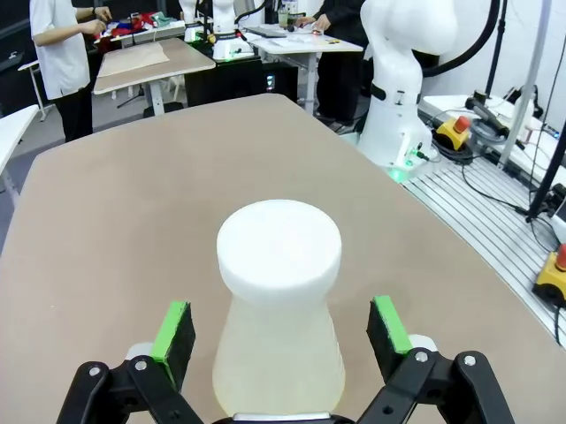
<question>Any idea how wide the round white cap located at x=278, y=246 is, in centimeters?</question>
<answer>~4.7 centimeters.</answer>
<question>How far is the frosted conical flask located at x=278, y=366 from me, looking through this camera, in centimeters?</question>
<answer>~13.7 centimeters.</answer>
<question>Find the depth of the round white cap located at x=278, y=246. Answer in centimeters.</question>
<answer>~12.3 centimeters.</answer>
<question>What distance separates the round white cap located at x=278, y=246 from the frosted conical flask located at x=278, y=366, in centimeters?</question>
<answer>~5.9 centimeters.</answer>
